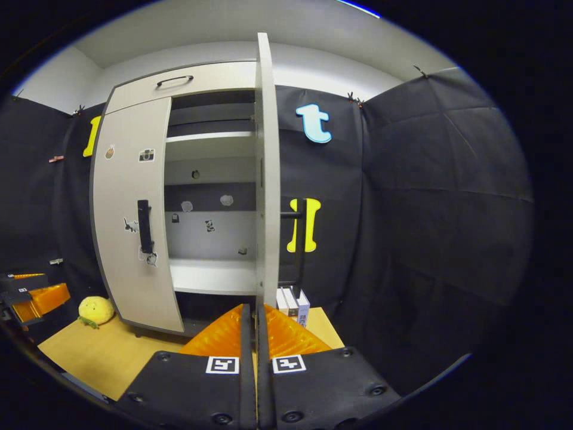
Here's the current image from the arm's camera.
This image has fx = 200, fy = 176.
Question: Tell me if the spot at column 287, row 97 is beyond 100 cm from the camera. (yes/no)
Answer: No

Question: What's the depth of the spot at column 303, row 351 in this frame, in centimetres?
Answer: Its depth is about 7.3 cm.

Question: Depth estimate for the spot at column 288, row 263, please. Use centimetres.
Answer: Roughly 61.9 cm.

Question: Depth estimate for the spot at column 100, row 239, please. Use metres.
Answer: The depth is 0.244 m.

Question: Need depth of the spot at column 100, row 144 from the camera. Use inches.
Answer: Around 8.8 in.

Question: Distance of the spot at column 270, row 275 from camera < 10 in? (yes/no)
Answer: Yes

